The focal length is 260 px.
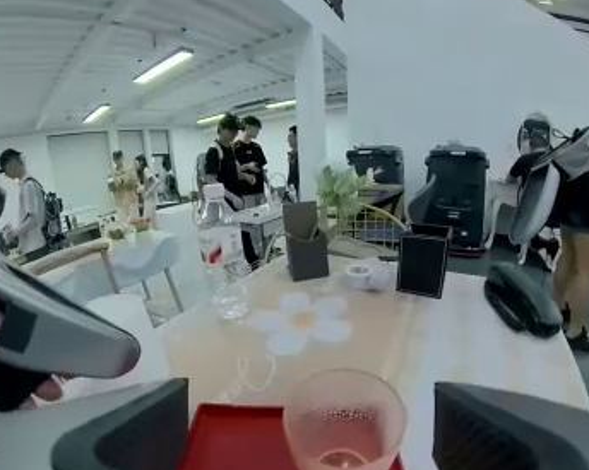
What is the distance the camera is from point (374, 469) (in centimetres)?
10.9

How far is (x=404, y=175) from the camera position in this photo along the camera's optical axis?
281.1 cm

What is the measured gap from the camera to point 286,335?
14.54 inches

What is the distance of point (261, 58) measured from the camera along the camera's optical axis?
3242mm

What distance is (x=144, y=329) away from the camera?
0.282 metres

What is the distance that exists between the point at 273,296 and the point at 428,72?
319.8cm

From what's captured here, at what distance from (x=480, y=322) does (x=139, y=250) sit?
1.876 metres

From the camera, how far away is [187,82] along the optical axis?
3646 millimetres

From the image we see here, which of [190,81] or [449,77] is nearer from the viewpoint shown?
[449,77]

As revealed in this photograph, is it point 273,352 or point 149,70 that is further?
point 149,70

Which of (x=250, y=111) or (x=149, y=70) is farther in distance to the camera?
(x=250, y=111)

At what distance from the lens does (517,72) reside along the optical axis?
2057 mm

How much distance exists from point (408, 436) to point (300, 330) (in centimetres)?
21.6

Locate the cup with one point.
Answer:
(345, 436)

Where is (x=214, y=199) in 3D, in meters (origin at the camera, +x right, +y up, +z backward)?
(-0.122, 0.056, -0.388)

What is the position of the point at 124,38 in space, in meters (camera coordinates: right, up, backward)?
(-1.855, 2.159, -2.187)

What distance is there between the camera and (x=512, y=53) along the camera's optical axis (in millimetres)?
2016

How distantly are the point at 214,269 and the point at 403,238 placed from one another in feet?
1.053
